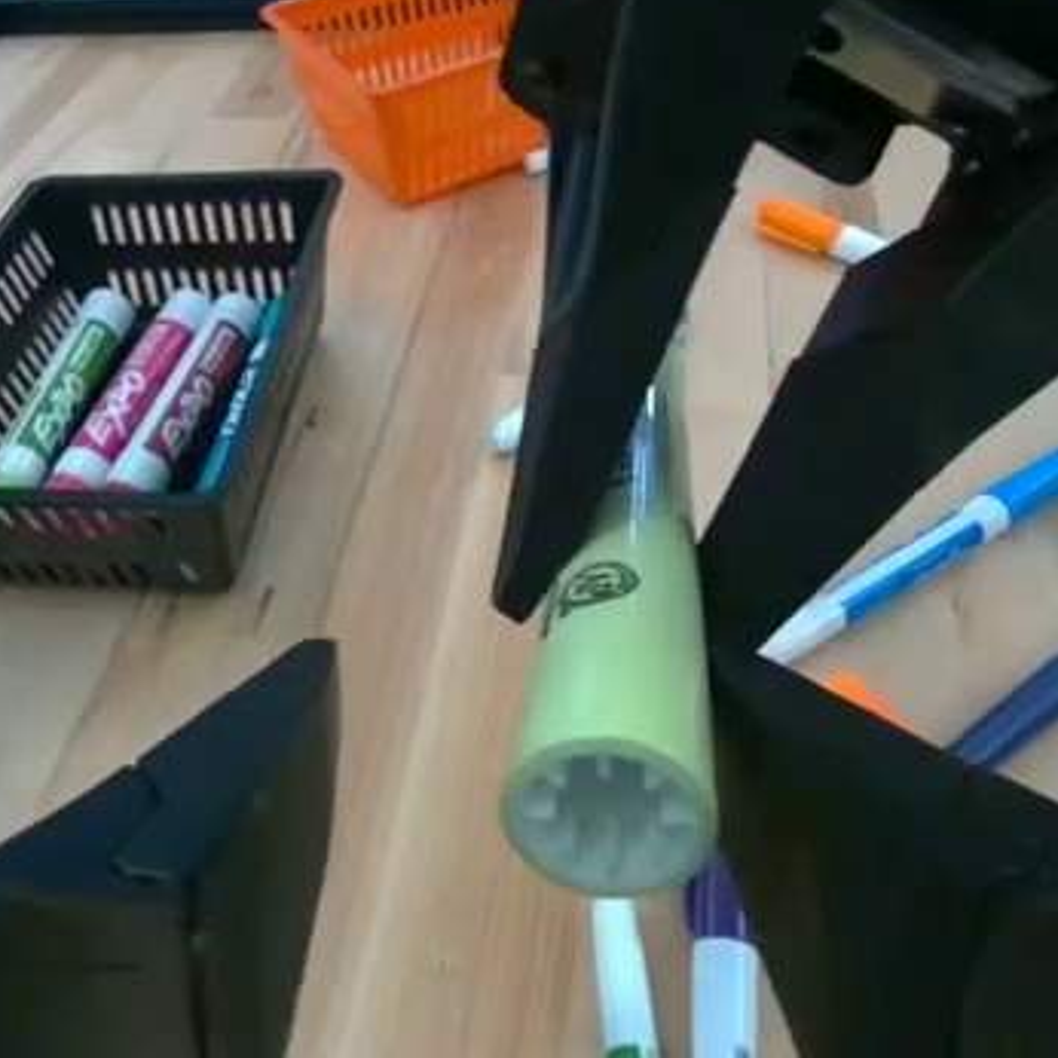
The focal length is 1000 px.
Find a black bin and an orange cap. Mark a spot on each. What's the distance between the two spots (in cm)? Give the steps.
Black bin: at (142, 233), depth ≈ 34.9 cm
Orange cap: at (796, 221), depth ≈ 36.1 cm
Offset across the image ≈ 23.6 cm
Depth offset = 36.1 - 34.9 = 1.2 cm
Straight-line distance = √(offset across the image² + depth offset²) = √(23.6² + 1.2²) = 23.6 cm
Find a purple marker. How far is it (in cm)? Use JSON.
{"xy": [713, 915], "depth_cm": 19.7}
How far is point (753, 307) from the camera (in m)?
0.345
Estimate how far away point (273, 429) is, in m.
0.287
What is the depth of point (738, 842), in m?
0.093
